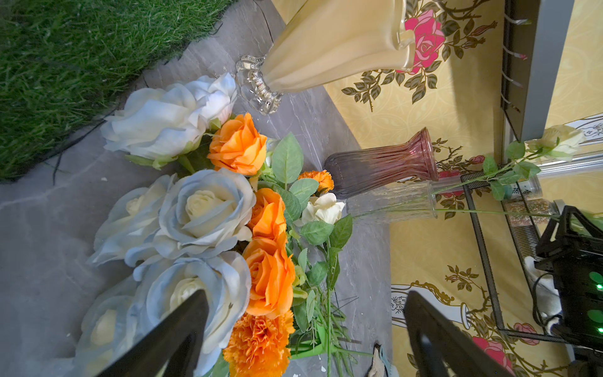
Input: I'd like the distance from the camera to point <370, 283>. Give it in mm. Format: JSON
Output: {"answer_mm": 592}
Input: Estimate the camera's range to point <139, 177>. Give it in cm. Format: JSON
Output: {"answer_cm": 19.9}
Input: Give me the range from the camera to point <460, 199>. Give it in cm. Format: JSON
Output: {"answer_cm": 79.5}
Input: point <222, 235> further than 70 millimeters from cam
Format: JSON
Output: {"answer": true}
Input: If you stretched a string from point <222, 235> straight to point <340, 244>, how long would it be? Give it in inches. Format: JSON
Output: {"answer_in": 8.0}
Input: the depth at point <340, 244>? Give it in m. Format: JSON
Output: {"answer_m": 0.321}
